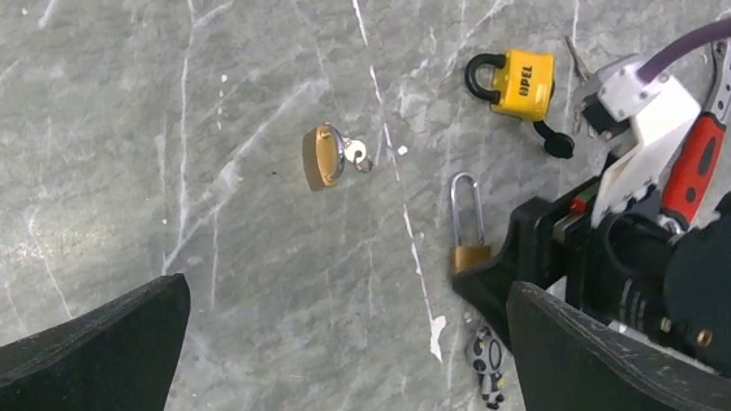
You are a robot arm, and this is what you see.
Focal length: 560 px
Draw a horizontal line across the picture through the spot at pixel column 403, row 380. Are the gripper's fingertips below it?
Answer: No.
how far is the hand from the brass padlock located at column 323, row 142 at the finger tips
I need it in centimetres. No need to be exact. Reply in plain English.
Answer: roughly 20 cm
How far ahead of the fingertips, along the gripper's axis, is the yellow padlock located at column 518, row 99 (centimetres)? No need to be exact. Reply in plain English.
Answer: 25 cm along the approach axis.
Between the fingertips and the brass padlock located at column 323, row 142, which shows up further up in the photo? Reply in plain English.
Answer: The brass padlock located at column 323, row 142 is further up in the photo.
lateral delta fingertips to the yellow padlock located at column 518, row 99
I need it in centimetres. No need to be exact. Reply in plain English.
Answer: Around 11 cm to the right.
